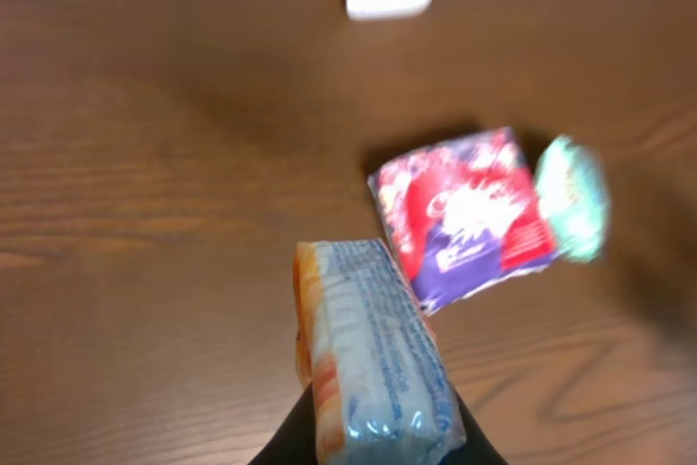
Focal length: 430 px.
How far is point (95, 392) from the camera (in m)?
0.310
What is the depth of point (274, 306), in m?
0.350
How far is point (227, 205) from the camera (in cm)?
35.1
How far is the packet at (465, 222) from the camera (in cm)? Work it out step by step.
Actual size ~ 12.2 cm
Edges: (435, 145), (490, 285)
Size in the image = sqrt((490 - 435)**2 + (285 - 145)**2) = 150 px
Distance = focal length * actual size / size in the image = 430 * 12.2 / 150 = 35.0 cm
